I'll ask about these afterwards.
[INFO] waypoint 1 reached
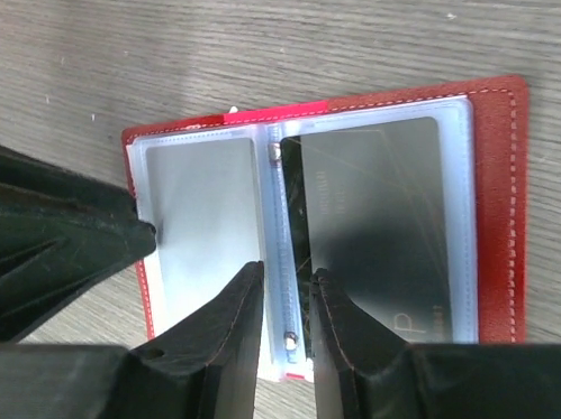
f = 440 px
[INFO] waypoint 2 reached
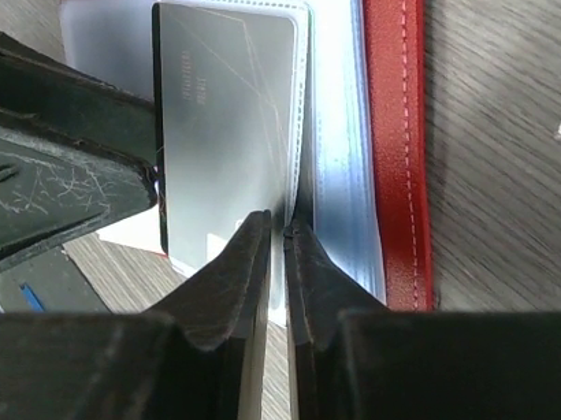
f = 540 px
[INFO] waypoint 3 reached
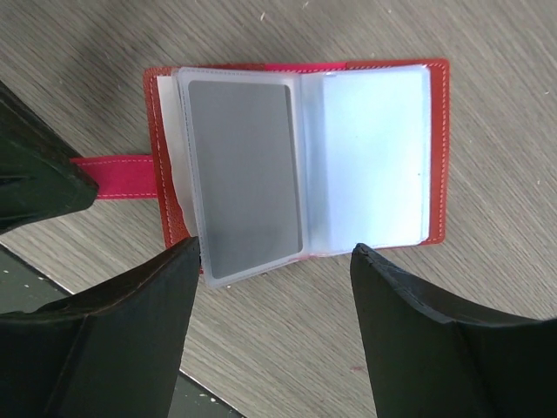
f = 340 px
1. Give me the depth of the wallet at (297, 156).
About 17.7 cm.
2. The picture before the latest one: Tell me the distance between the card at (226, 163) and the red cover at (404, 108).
About 5.7 cm.
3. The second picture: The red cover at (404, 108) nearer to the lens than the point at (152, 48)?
Yes.
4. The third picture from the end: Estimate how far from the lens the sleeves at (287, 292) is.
About 15.9 cm.
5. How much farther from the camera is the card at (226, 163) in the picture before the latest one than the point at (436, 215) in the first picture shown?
3.0 cm.
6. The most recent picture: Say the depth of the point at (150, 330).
About 9.5 cm.
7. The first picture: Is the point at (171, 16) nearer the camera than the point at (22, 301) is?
No.
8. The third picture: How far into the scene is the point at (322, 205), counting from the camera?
About 18.3 cm.
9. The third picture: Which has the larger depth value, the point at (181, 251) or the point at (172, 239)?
The point at (172, 239).
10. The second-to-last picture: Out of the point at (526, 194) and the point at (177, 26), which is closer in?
The point at (526, 194).
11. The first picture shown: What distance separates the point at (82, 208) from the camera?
About 15.5 cm.
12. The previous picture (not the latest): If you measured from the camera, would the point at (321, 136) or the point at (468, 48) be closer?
The point at (468, 48).
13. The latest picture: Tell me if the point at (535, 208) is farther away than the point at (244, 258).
Yes.
